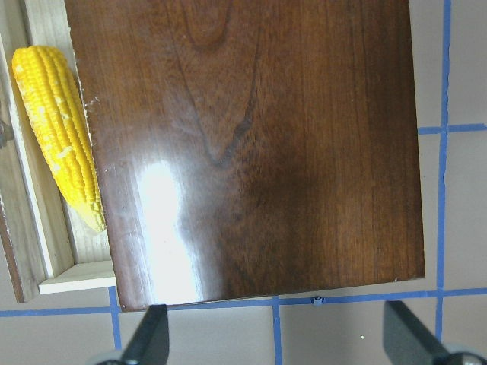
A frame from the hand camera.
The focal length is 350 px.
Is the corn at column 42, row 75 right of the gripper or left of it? left
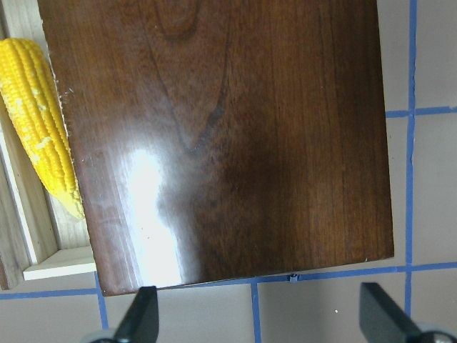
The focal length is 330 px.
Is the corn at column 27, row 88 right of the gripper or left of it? left
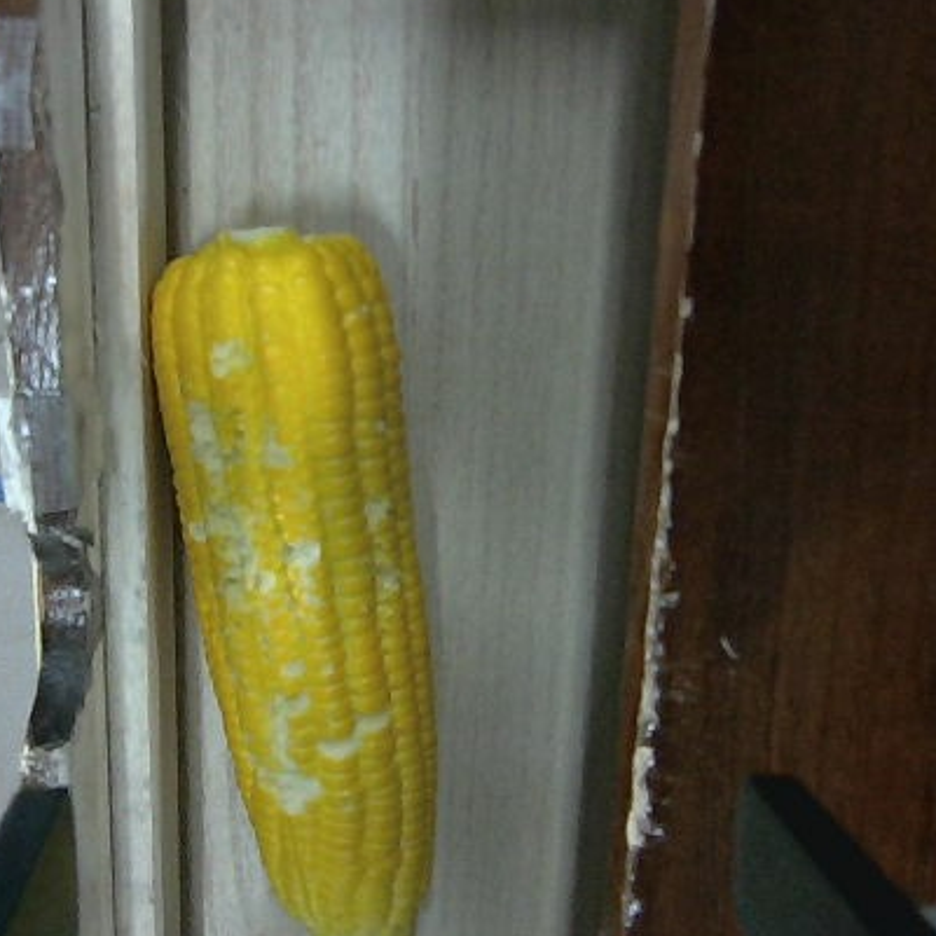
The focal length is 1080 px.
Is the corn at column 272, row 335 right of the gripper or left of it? left
